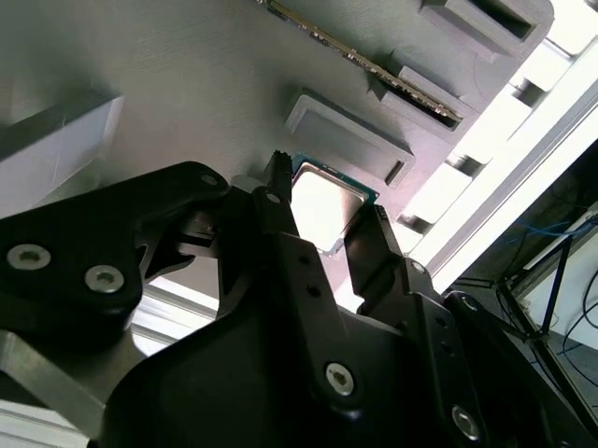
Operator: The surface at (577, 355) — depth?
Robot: Approx. 1450mm.
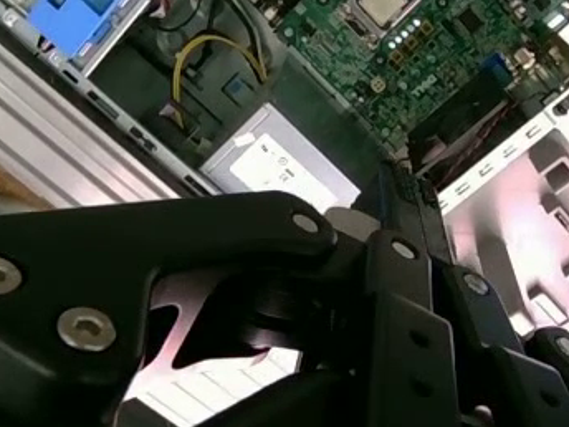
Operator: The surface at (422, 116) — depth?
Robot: Approx. 625mm.
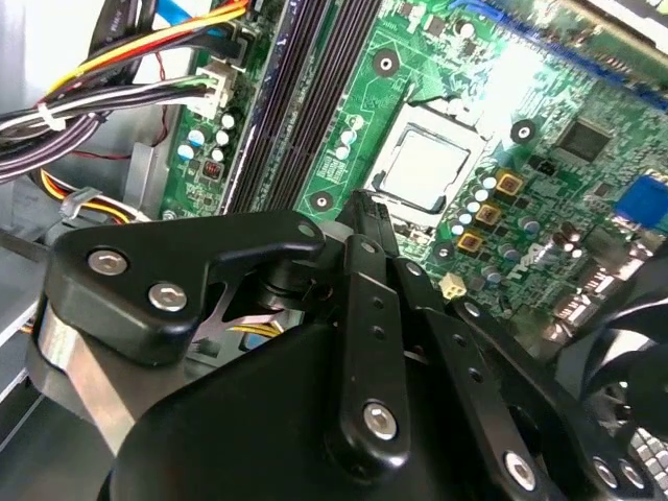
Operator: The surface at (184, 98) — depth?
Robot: Approx. 162mm.
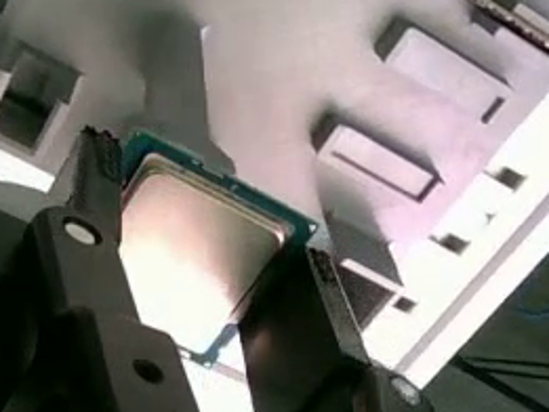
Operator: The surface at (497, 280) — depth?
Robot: Approx. 435mm.
